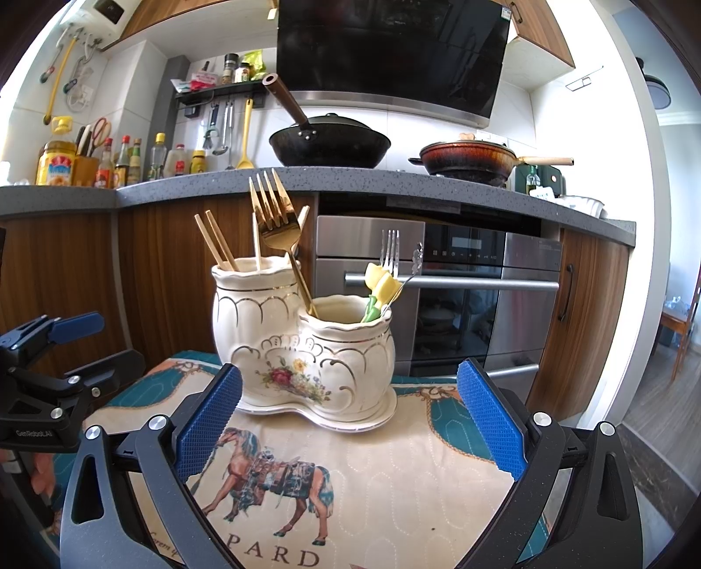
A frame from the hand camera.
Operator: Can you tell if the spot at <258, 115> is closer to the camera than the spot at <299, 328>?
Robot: no
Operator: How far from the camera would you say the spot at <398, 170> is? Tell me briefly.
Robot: Close to 993 millimeters.
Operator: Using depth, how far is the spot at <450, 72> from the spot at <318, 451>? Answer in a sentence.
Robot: That's roughly 1209 millimeters.
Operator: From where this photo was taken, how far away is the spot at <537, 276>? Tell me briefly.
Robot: Roughly 528 millimeters.
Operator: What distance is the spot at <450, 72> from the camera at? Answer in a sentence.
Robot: The spot at <450, 72> sits about 747 millimeters away.
